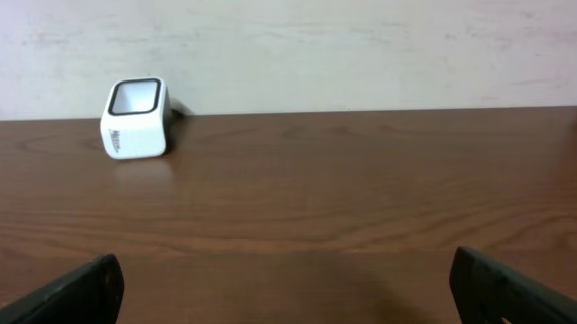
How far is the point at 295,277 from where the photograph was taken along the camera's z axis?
0.937 feet

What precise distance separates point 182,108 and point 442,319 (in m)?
0.50

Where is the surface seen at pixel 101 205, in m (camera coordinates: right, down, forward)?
(-0.220, 0.051, 0.376)

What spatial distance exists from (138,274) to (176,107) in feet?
1.18

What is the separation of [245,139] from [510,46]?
0.45 m

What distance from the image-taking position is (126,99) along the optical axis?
1.548ft

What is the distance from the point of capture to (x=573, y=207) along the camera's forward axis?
35.6cm

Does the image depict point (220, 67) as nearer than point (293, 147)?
No

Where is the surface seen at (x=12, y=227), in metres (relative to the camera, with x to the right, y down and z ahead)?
(-0.302, 0.072, 0.347)

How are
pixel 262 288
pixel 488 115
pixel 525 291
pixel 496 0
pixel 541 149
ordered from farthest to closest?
pixel 488 115 > pixel 496 0 > pixel 541 149 > pixel 262 288 > pixel 525 291

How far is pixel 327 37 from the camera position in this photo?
52.4 centimetres

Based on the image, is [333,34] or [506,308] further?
[333,34]

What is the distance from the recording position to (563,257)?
11.73 inches

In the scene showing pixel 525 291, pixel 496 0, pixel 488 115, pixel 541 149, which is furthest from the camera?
pixel 488 115

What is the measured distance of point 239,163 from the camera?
0.45 m

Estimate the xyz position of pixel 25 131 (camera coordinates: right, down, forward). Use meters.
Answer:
(-0.459, -0.054, 0.552)

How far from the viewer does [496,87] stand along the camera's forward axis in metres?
0.57

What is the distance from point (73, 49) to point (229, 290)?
1.626 feet

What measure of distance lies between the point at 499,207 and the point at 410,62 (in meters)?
0.29

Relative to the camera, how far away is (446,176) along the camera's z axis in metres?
0.41

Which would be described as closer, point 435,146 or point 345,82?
point 435,146

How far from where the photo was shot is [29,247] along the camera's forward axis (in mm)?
323

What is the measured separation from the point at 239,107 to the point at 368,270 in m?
0.39
